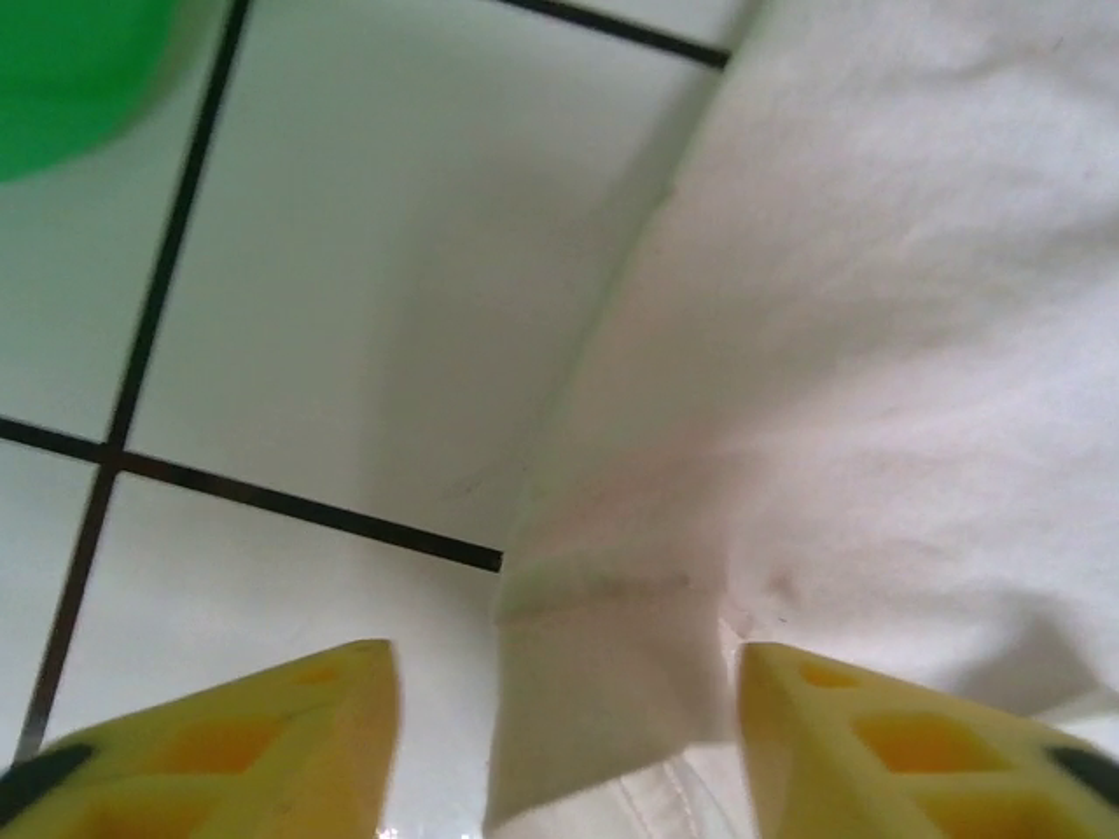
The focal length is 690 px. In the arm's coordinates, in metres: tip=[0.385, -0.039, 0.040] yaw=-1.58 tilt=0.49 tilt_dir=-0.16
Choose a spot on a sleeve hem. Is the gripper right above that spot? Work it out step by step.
Sleeve hem: pixel (604, 649)
Where the gripper would land: (552, 622)
Offset right in the picture ~ 0.009 m
Offset up in the picture ~ -0.005 m
Picture right, in the arm's axes = (cos(yaw), sin(yaw)) = (cos(-1.58), sin(-1.58)) = (-0.009, -1.000)
Picture up, in the arm's axes = (-sin(yaw), cos(yaw)) = (1.000, -0.009)
Move = offset right * picture right + offset up * picture up = 0.009 * (-0.009, -1.000) + (-0.005) * (1.000, -0.009) = (-0.005, -0.009) m
New position = tip + move = (0.385, -0.039) + (-0.005, -0.009) = (0.380, -0.048) m
Length of the move = sqrt((-0.005)**2 + (-0.009)**2) = 0.010 m
Lined up (within 0.02 m)? 0.010 < 0.02, so yes
